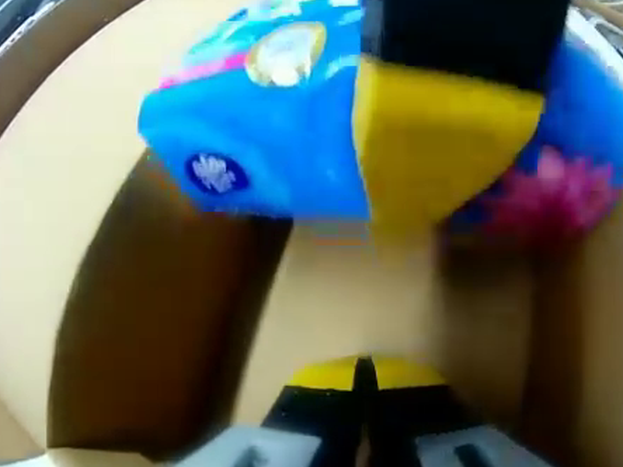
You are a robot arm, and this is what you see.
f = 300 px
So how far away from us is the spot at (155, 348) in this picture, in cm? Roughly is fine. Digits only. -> 10
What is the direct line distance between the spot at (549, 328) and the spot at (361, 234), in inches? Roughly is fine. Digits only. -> 4
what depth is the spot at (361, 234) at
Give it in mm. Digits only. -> 153
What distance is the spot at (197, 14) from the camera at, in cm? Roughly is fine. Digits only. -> 13
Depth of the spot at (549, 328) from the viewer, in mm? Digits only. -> 86
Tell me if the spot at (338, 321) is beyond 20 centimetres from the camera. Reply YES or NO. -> NO
